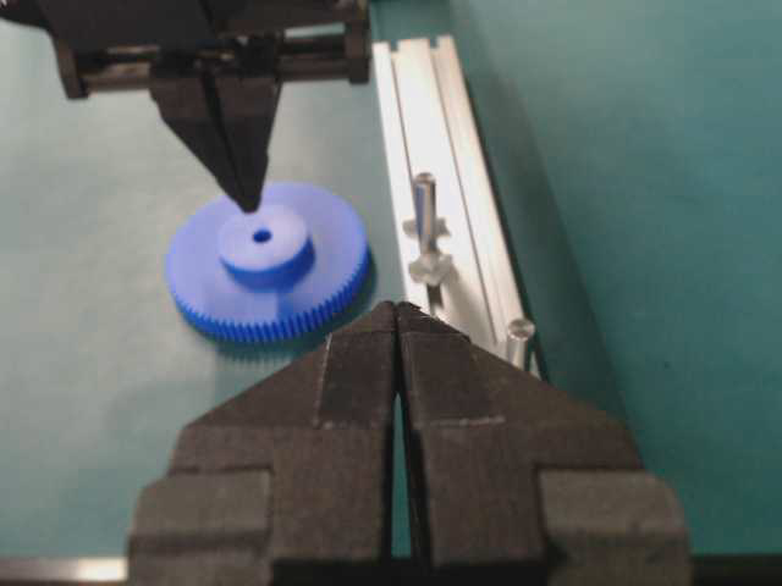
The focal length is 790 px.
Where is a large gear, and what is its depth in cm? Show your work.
Position in the image: (264, 275)
Endpoints: (170, 290), (365, 239)
Span in the image = sqrt((365 - 170)**2 + (290 - 239)**2) = 202 px
Actual span ~ 12.1 cm
Depth = focal length * actual span / span in the image = 790 * 12.1 / 202 = 47.3 cm
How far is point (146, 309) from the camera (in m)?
0.486
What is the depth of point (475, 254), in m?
0.466
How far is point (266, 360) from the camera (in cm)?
45.3
